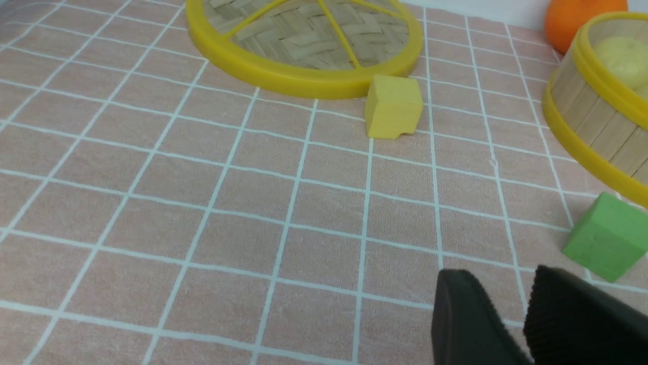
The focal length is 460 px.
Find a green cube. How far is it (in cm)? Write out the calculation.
Location: (607, 235)
Endpoints: (591, 271), (631, 204)
Size in pixels = √((631 - 591)² + (271 - 204)²) = 78 px
Actual size ≈ 4.8 cm
Depth = focal length · actual size / size in pixels = 460 · 4.8 / 78 = 28.3 cm
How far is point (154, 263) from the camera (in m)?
0.242
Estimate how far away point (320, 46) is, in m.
0.382
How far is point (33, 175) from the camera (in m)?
0.268
